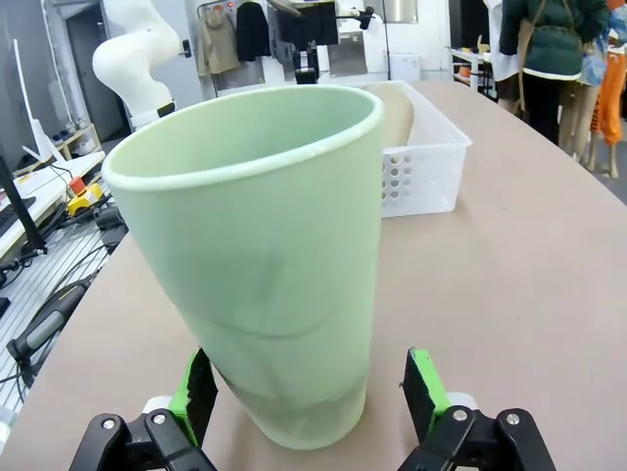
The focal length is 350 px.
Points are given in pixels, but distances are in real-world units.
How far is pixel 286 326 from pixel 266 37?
3.960 m

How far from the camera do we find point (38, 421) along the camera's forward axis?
0.594 feet

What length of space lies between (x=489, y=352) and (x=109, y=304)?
0.307 m

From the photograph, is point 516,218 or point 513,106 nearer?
point 516,218

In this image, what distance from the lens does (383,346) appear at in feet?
0.714

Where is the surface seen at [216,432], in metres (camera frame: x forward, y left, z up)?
(0.181, 0.057, -0.106)

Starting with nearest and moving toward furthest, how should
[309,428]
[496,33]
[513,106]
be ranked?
[309,428], [496,33], [513,106]

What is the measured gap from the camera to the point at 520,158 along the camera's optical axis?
0.413 meters

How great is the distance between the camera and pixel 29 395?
0.199 meters

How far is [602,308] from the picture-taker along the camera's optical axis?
20.3 cm

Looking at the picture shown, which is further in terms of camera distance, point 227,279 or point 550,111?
point 550,111

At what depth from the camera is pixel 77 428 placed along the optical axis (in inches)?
7.10

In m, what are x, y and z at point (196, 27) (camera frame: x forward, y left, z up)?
(3.120, 1.259, 2.328)

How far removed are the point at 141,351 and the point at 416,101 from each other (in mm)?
413

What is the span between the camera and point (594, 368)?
0.169 metres

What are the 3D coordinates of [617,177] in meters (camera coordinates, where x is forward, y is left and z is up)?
(1.909, -2.244, 0.526)

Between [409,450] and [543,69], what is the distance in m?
1.766

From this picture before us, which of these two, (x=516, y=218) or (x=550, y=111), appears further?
(x=550, y=111)

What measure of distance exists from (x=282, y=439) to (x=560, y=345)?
0.601ft

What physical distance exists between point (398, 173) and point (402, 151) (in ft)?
0.079

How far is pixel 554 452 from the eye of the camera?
137 mm

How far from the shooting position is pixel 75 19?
3126 mm

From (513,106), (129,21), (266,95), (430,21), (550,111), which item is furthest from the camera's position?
(430,21)
